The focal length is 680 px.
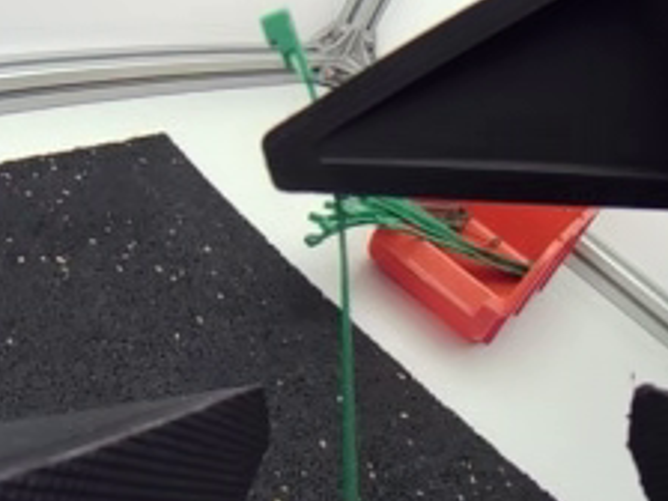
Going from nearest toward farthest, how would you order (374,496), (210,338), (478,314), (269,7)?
(374,496) < (210,338) < (478,314) < (269,7)

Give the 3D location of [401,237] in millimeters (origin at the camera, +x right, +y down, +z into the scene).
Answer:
(53, -11, 534)

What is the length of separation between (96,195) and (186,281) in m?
0.105

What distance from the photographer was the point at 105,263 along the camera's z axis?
1.475ft

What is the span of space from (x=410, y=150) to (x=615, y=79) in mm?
35

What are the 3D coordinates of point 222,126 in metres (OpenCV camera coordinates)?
(-0.118, -0.127, 0.689)

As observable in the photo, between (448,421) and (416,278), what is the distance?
127 mm

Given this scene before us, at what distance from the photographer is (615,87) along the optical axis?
9.4 cm

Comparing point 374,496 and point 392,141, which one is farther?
point 374,496

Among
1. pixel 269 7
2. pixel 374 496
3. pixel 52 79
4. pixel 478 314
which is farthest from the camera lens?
pixel 269 7

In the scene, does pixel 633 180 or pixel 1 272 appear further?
pixel 1 272

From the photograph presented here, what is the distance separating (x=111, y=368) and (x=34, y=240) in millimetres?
117

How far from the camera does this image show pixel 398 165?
0.108 meters

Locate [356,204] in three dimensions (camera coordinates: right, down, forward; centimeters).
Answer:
(1.6, -3.3, 47.9)

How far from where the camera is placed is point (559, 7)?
94 millimetres

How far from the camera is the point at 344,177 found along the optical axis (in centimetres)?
11.2

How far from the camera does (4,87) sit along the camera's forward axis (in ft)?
1.741

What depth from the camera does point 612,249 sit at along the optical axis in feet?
2.494

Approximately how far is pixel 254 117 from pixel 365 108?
647 millimetres

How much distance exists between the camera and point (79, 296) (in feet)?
1.368

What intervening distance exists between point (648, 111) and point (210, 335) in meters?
0.380

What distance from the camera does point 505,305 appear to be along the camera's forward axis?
1.660 feet
